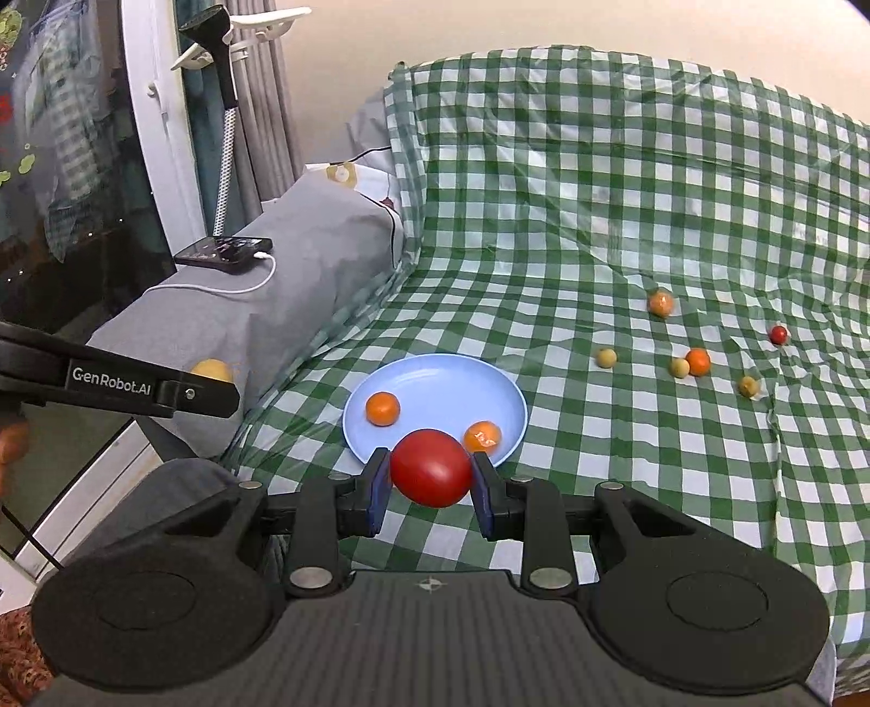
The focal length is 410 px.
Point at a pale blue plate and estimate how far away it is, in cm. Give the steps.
Pixel: (442, 391)
Opposite edges: (345, 406), (527, 411)
Span in pixels = sqrt((527 - 345)^2 + (411 - 406)^2) = 182 px
Physical span ≈ 20.0 cm
Depth = focal length * physical span / span in pixels = 410 * 20.0 / 182 = 45.1 cm
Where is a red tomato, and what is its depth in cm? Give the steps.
Pixel: (430, 467)
Opposite edges: (405, 495), (458, 442)
Span in pixels = sqrt((458 - 405)^2 + (495 - 442)^2) = 75 px
Physical span ≈ 2.5 cm
Depth = focal length * physical span / span in pixels = 410 * 2.5 / 75 = 13.7 cm
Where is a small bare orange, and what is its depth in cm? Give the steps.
Pixel: (381, 408)
Opposite edges: (382, 391), (382, 426)
Span in pixels = 426 - 391 = 35 px
Physical span ≈ 3.8 cm
Depth = focal length * physical span / span in pixels = 410 * 3.8 / 35 = 44.5 cm
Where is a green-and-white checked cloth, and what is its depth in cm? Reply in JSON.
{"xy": [569, 183], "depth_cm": 66.6}
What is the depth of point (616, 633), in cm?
4.2
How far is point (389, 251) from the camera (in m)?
0.708
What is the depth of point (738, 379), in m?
0.453
